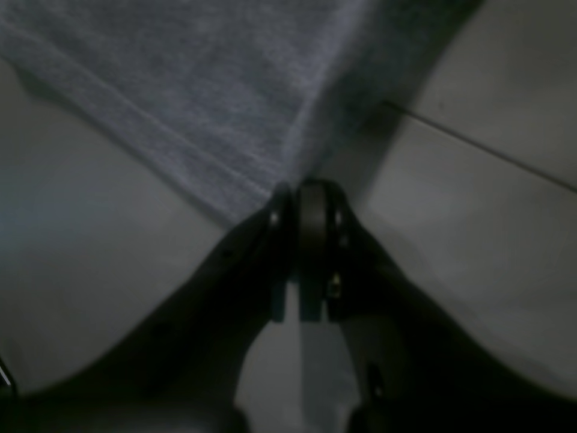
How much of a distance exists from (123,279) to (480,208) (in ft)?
0.639

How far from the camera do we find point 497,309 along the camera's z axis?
91mm

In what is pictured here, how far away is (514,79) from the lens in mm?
71

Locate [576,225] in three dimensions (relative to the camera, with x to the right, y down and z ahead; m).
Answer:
(0.069, 0.002, 0.073)

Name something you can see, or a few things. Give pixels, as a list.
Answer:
- T-shirt (205, 89)

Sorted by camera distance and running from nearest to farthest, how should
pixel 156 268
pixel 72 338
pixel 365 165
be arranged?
pixel 365 165 < pixel 156 268 < pixel 72 338

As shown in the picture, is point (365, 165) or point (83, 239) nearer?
point (365, 165)

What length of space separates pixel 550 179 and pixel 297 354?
0.113 metres

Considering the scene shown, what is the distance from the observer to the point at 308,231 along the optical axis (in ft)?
0.294

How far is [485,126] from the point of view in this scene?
77mm

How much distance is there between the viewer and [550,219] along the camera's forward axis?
7.6 cm

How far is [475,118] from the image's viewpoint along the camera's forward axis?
0.077 meters

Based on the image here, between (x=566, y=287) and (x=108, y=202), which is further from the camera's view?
(x=108, y=202)

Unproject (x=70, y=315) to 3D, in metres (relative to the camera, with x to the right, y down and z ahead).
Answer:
(-0.171, 0.078, 0.265)

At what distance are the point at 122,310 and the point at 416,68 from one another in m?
0.214

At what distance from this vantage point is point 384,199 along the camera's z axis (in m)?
0.098

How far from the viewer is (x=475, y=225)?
0.087m
